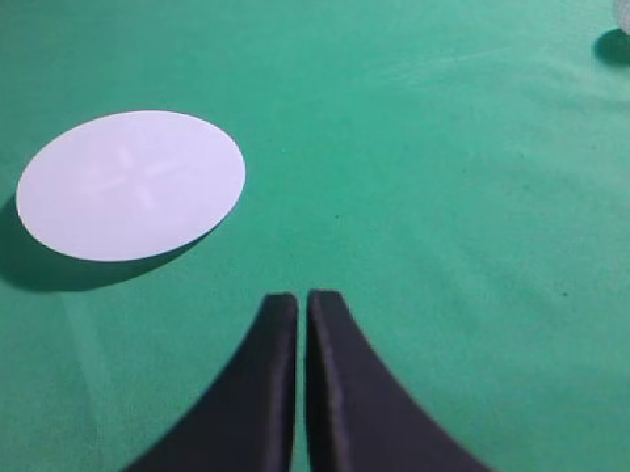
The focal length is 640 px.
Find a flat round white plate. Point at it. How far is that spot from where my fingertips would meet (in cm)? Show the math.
Where the fingertips would meet: at (305, 342), depth ~ 12.0 cm
Flat round white plate: at (131, 185), depth ~ 34.3 cm
Forward = object depth - fingertip depth = 34.3 - 12.0 = 22.3 cm
Right of the fingertips ~ -8.8 cm
Down from the fingertips ~ -2.5 cm
Straight-line distance = sqrt(forward**2 + right**2 + down**2) = sqrt(22.3**2 + (-8.8)**2 + (-2.5)**2) = 24.1 cm
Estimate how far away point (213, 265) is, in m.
0.302
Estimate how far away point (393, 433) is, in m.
0.074
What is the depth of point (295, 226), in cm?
31.4
